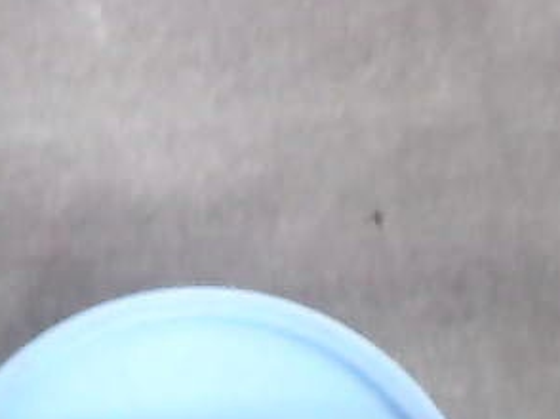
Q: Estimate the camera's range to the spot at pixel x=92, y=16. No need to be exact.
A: 22 cm
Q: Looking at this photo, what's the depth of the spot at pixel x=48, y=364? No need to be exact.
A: 9 cm
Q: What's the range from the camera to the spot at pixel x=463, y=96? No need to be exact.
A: 24 cm
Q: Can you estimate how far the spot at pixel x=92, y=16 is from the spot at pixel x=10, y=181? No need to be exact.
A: 5 cm
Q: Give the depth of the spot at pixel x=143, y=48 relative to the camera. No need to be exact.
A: 22 cm
